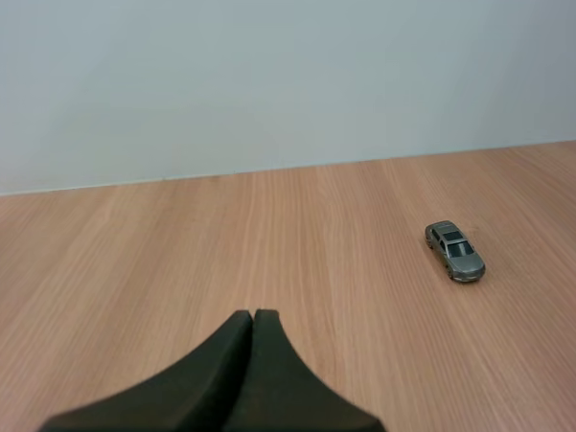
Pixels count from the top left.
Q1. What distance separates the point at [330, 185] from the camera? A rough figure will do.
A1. 44 cm

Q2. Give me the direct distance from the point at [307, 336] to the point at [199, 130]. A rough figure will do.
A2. 30 cm

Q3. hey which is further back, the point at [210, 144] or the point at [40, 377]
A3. The point at [210, 144]

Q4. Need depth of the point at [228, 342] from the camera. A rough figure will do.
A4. 9 cm

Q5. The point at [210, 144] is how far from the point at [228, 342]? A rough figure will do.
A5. 41 cm

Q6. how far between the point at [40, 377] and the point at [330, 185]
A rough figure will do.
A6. 32 cm

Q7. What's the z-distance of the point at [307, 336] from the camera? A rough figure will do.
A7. 26 cm

